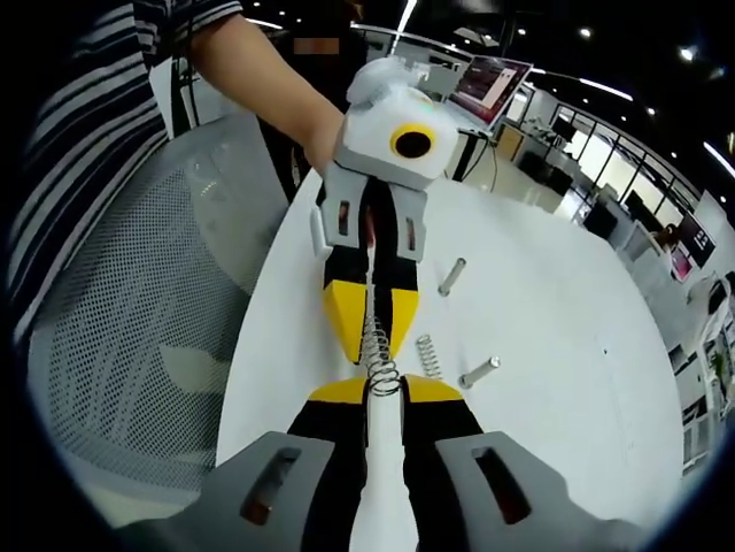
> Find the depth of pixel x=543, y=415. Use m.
0.207 metres
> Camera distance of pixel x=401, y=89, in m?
0.120 metres
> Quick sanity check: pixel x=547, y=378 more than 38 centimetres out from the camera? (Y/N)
N
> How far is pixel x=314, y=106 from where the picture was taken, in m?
0.186 metres
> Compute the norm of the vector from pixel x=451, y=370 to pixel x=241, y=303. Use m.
0.255 metres
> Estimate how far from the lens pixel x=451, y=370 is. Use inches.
9.3 inches
